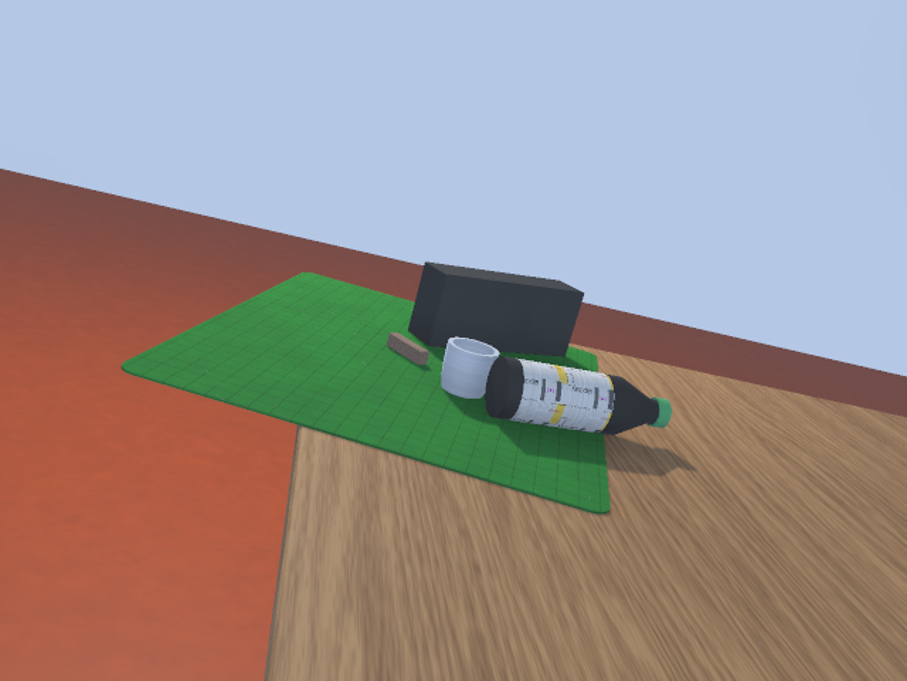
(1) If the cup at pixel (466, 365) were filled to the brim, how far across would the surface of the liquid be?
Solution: about 4.4 centimetres
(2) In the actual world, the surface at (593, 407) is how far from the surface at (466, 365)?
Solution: about 12.9 centimetres
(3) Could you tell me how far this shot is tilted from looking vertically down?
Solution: about 75°
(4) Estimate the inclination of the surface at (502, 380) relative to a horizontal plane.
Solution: about 90°
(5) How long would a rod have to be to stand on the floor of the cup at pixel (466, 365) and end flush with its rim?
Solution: about 4.4 centimetres
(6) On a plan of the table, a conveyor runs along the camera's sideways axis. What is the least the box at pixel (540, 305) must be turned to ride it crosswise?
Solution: about 55°
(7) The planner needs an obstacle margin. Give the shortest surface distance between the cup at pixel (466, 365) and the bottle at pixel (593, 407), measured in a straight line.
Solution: about 0.6 centimetres
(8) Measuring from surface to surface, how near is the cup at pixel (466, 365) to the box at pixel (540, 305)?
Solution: about 10.8 centimetres
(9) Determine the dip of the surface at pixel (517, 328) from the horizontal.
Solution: about 90°
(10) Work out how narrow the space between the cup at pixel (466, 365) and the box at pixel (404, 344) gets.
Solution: about 4.2 centimetres
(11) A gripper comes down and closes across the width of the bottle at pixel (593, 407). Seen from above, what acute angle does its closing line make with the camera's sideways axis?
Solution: about 71°
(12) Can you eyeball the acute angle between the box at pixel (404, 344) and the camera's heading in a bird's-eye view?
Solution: about 45°
